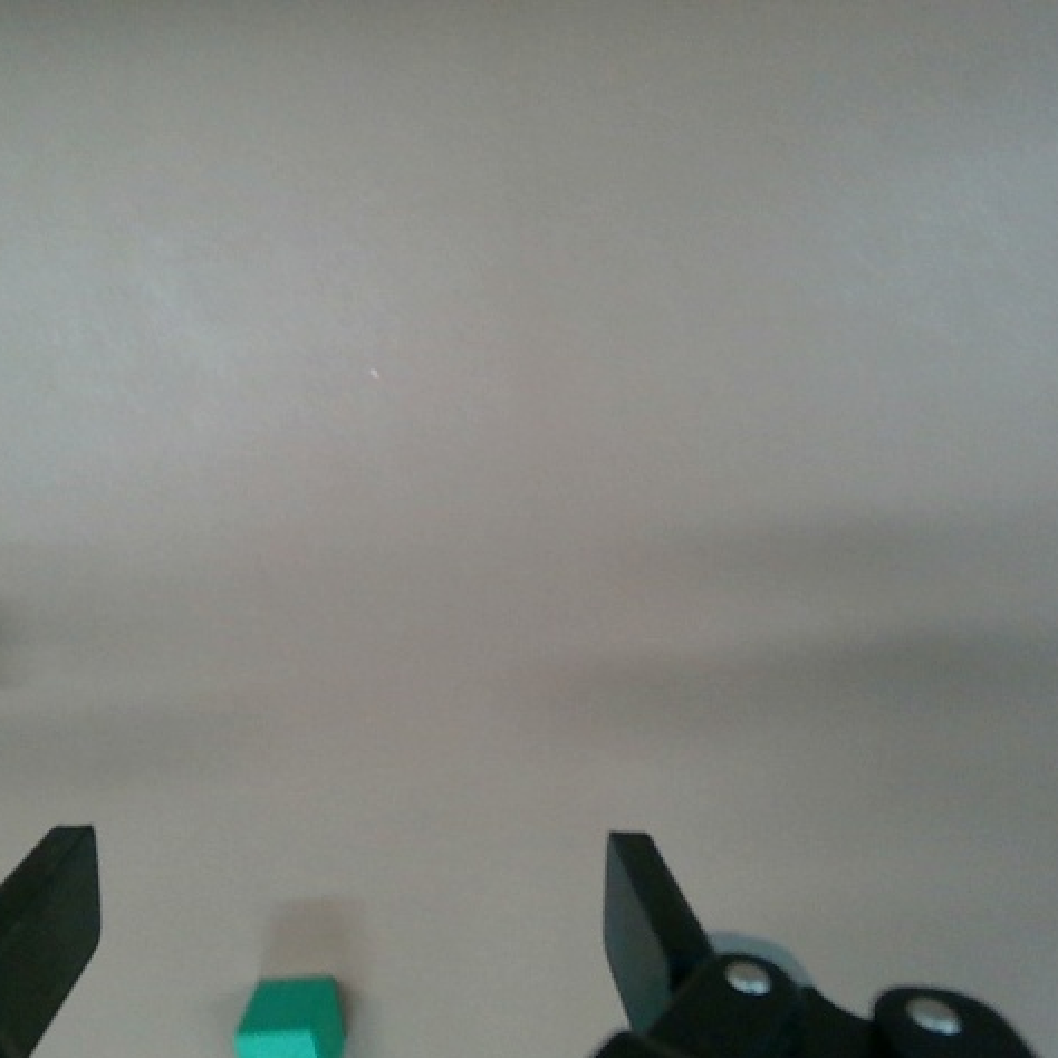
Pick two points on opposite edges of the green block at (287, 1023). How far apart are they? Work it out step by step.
Real size ≈ 6.0 cm
Edge pixels: (242, 1023), (342, 1023)
Apparent size = 342 − 242 = 100 px
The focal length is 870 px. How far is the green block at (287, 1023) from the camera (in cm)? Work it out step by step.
Depth = focal length × real size ÷ apparent size = 870 × 6.0 ÷ 100 = 52.2 cm
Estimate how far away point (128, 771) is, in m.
0.523
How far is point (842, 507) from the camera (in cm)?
45.0
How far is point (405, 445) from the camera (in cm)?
47.1
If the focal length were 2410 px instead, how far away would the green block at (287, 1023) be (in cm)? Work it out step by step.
Depth = focal length × real size ÷ apparent size = 2410 × 6.0 ÷ 100 = 144.6 cm
